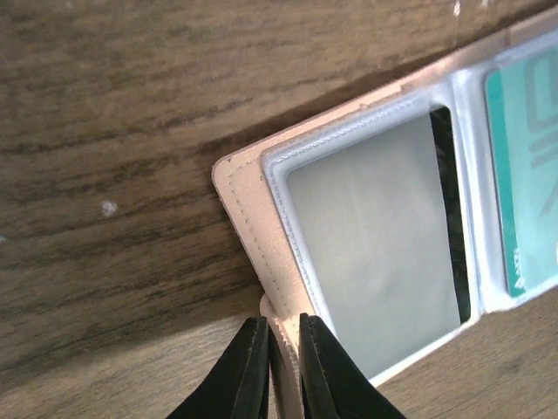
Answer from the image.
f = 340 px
point (366, 25) depth value (cm) ... 9
distance camera to point (323, 306) (cm) ... 11
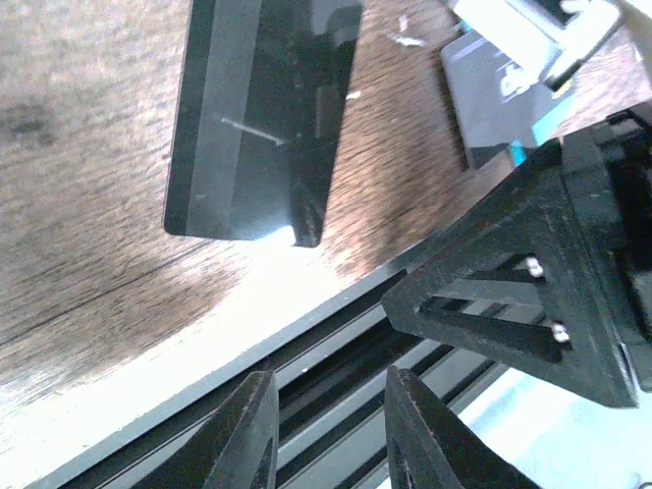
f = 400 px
point (97, 439) depth value (cm) ... 12
distance camera to point (465, 475) (cm) ... 5
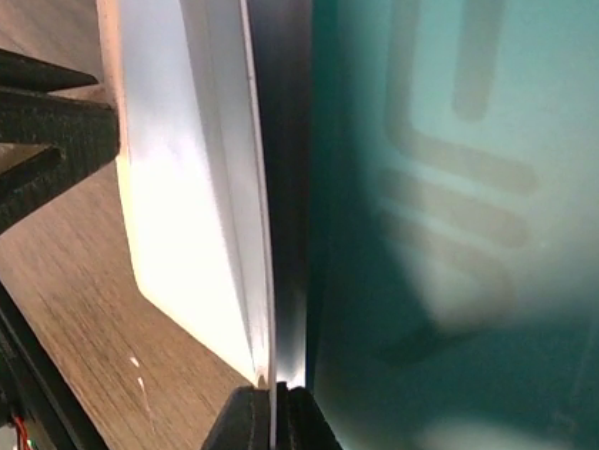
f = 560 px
point (114, 430) depth value (cm) ... 25
distance camera to point (529, 122) (cm) ... 6
